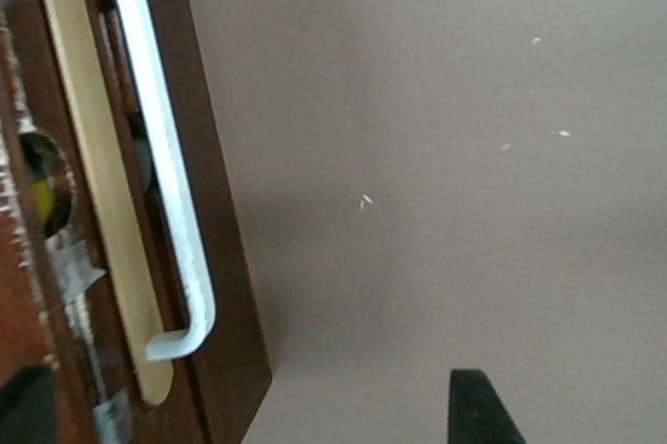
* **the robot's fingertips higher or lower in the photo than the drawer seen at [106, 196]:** lower
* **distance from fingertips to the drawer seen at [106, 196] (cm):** 13.2
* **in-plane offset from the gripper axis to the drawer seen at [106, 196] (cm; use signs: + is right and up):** [-6.5, 3.4]
